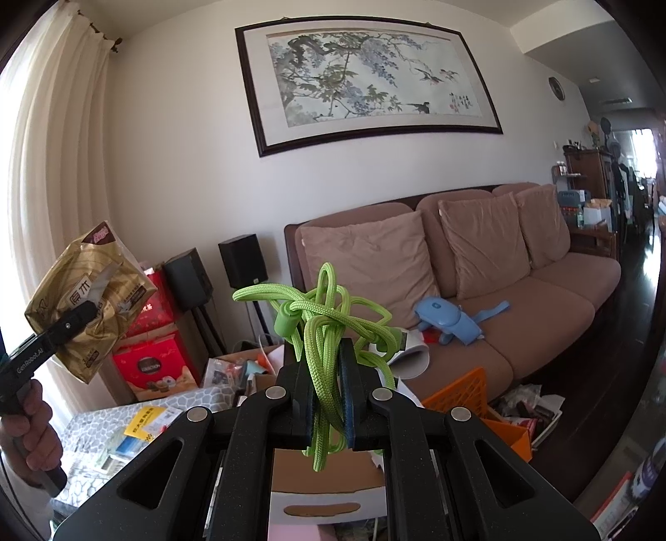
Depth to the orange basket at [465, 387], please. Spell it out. fifty-seven centimetres
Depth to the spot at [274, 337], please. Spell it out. one hundred twenty-seven centimetres
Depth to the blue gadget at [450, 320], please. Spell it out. seventy-nine centimetres
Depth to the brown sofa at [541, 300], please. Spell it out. eighty-two centimetres
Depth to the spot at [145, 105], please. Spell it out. ninety-four centimetres
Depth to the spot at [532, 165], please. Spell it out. one hundred forty-three centimetres
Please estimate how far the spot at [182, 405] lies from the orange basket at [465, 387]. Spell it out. seventy-three centimetres
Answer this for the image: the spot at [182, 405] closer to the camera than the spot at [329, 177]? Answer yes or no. yes
